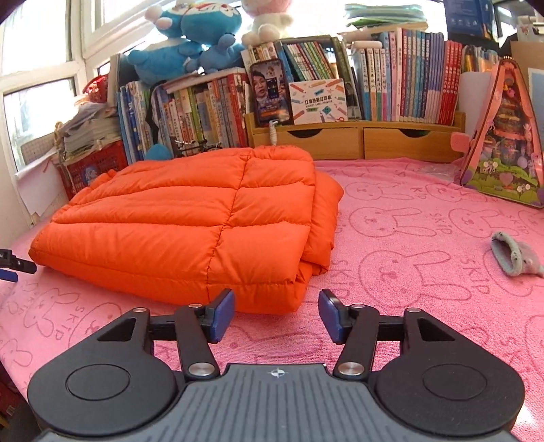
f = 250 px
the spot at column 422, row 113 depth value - 45.6 cm
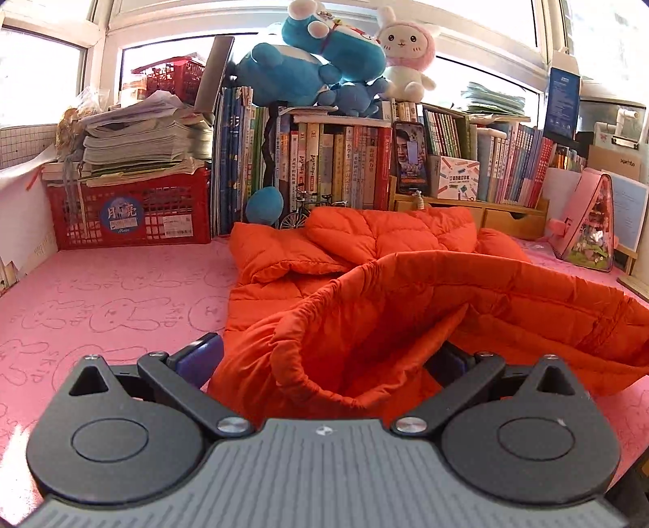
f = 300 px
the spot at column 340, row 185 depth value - 61.4 cm
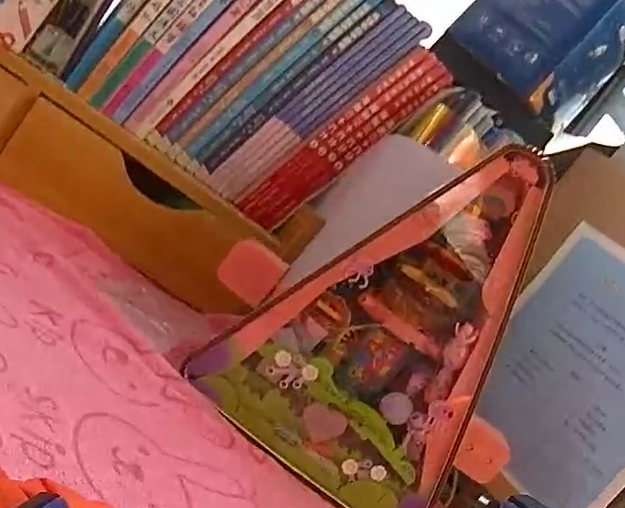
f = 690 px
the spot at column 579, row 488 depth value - 41.6 cm
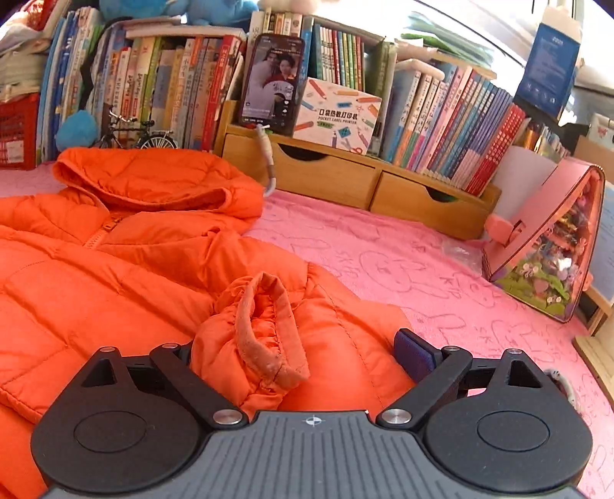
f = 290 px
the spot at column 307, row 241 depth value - 31.7 cm
